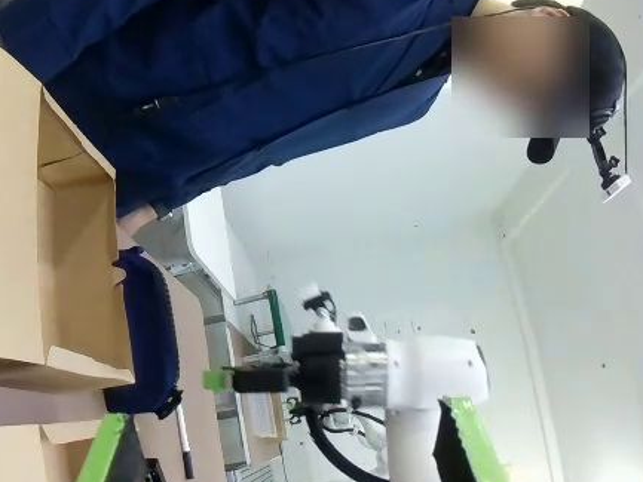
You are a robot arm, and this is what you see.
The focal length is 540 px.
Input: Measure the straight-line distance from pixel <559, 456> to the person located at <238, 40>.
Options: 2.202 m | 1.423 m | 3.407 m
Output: 3.407 m
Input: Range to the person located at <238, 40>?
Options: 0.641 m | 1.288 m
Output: 0.641 m
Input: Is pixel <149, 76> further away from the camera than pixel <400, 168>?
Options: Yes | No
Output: No
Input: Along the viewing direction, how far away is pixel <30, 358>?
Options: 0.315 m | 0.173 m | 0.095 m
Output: 0.315 m
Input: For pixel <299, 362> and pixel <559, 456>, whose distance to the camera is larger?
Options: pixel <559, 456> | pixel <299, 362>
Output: pixel <559, 456>
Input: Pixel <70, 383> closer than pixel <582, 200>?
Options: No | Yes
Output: Yes
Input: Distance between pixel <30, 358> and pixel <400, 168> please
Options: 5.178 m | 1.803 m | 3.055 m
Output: 3.055 m
